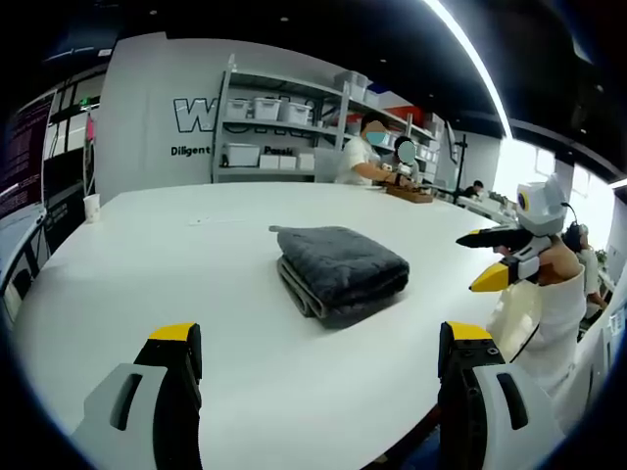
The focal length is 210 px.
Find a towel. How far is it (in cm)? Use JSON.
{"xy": [338, 274], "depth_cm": 25.0}
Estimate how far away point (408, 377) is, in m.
0.178
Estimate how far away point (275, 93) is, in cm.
237.5
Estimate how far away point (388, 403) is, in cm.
14.8
